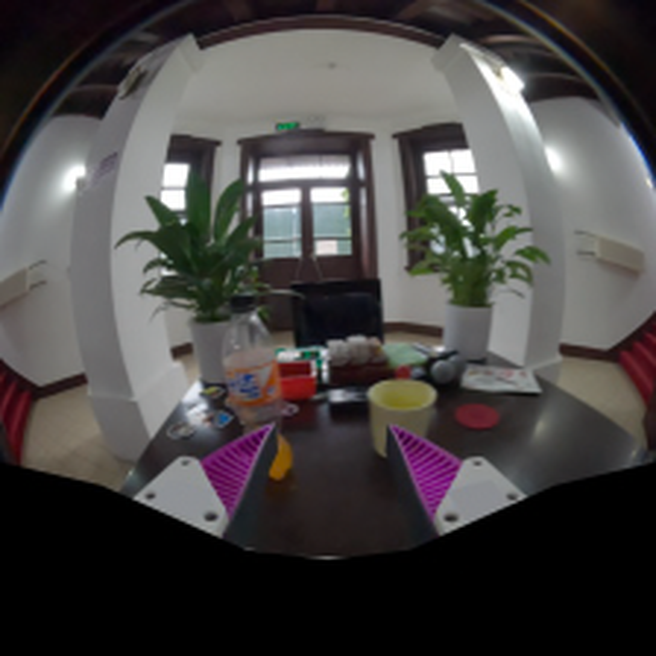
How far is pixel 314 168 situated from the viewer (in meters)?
3.387

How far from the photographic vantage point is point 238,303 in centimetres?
31.6

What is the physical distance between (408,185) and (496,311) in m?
2.541

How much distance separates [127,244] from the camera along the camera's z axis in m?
0.946

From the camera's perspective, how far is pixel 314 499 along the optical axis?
279mm

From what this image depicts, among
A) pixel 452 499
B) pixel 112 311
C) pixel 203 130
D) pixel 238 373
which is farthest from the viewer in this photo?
pixel 203 130

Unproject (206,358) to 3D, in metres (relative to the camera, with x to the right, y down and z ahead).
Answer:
(-0.306, 0.080, 0.581)

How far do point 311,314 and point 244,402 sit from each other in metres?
0.808

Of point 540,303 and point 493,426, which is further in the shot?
point 540,303

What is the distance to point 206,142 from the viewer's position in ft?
8.400

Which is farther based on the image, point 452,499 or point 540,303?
point 540,303

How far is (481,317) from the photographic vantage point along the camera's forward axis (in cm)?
61.6

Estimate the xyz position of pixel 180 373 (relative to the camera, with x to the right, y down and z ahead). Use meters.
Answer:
(-1.007, 0.315, 1.493)

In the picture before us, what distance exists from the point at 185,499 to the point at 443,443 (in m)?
0.400

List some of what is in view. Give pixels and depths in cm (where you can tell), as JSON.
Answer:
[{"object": "yellow-green cup", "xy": [402, 402]}, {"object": "wooden door", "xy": [306, 212], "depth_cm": 355.6}, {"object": "clear container", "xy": [253, 385]}, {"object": "dark round tabletop", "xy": [329, 499], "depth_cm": 27.9}, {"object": "red disc", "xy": [478, 417], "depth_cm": 40.7}]

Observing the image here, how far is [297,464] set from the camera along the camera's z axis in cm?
34.8

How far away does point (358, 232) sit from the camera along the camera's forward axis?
11.769 feet

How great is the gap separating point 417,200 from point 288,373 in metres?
3.340
